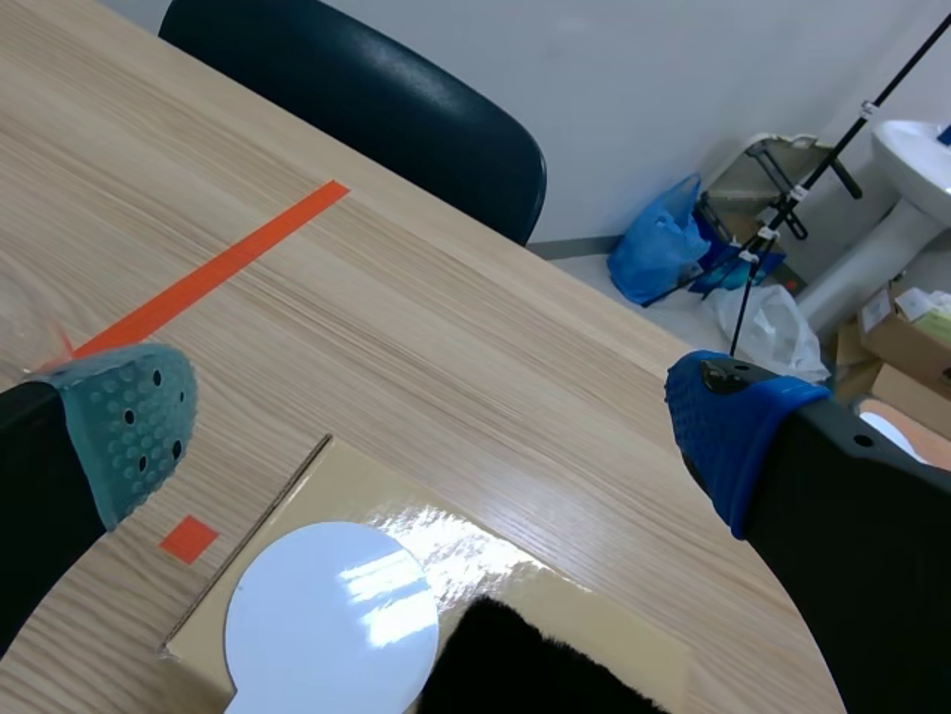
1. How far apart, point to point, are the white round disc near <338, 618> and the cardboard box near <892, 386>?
Around 2007 millimeters
